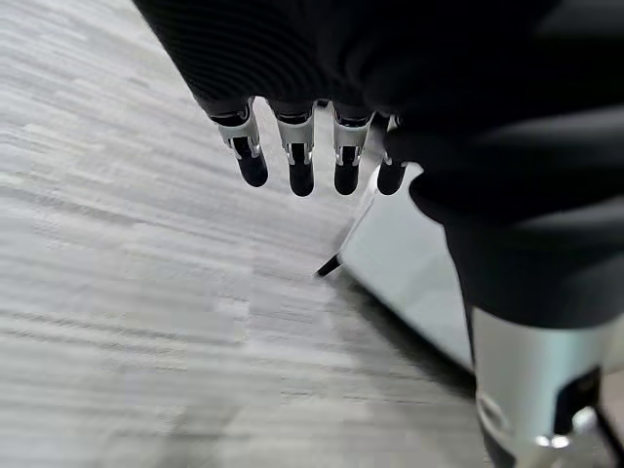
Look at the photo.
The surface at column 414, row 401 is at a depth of 70.9 cm.
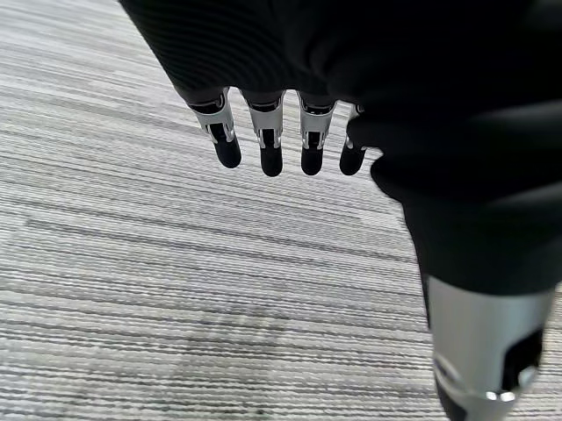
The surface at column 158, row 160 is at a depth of 39.2 cm.
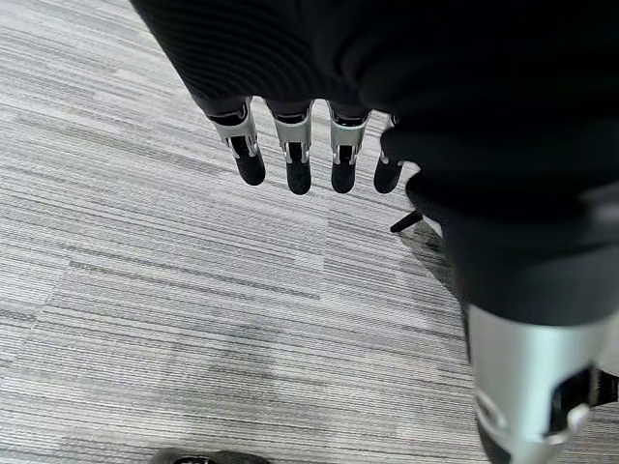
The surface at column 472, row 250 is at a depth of 6.3 cm.
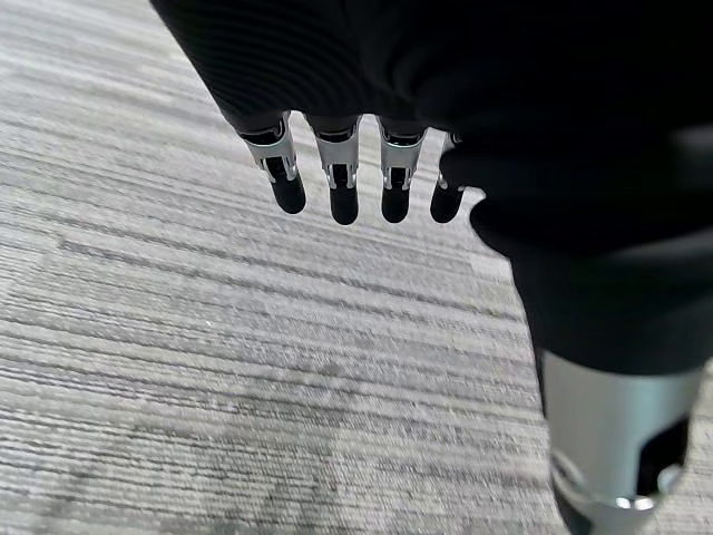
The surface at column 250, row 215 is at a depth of 35.8 cm.
